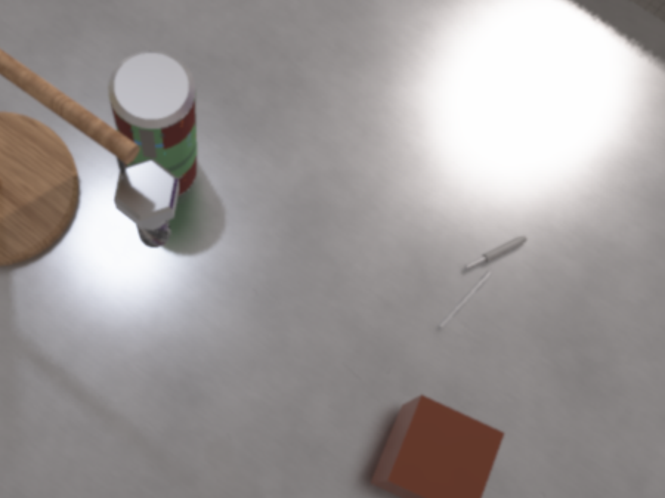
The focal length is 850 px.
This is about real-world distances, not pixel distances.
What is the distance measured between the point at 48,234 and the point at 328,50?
26.6 centimetres

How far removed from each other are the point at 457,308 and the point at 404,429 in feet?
0.382

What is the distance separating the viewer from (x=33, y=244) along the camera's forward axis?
0.602 meters

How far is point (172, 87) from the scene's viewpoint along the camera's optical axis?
0.521m

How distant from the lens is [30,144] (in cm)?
62.3

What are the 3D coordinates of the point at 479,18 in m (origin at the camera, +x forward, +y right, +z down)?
(0.725, 0.124, -0.194)

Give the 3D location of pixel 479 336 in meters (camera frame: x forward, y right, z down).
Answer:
(0.643, 0.110, 0.065)

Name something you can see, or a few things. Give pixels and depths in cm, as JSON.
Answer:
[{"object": "can", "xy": [157, 111], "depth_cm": 51.5}, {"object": "bolt", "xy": [148, 200], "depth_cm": 35.7}, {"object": "plug", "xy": [498, 251], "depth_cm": 65.8}, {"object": "block", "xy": [438, 458], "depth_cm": 55.2}]

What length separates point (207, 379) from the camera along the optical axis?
605 millimetres

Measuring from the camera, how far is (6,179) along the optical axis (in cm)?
61.3

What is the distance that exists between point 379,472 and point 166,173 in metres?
0.309

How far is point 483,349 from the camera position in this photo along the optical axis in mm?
641

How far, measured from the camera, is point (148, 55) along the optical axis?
525mm

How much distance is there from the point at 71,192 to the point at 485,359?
32.8cm

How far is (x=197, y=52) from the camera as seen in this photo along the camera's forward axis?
679mm
